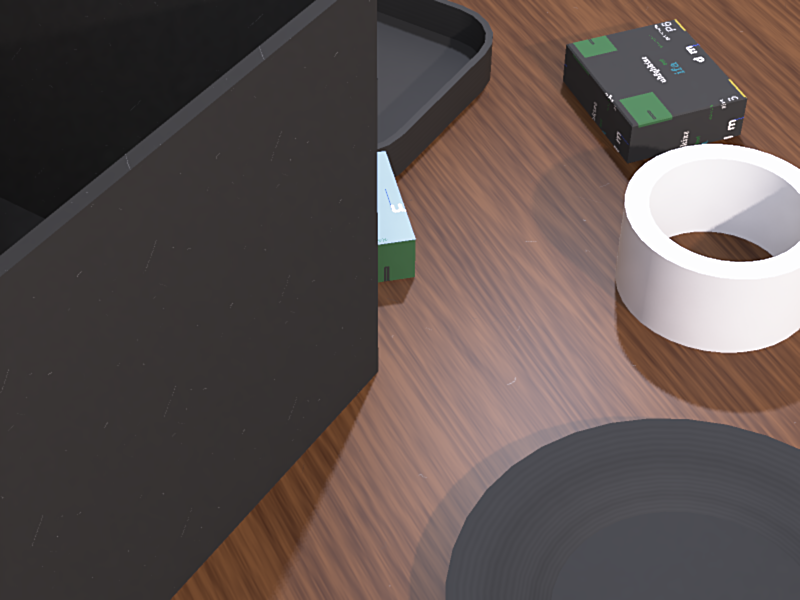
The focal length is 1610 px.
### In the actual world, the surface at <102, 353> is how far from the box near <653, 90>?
42.6 centimeters

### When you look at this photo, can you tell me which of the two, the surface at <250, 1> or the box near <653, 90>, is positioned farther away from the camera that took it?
the box near <653, 90>

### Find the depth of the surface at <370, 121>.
64.8 centimeters

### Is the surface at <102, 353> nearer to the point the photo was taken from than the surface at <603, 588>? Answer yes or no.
yes

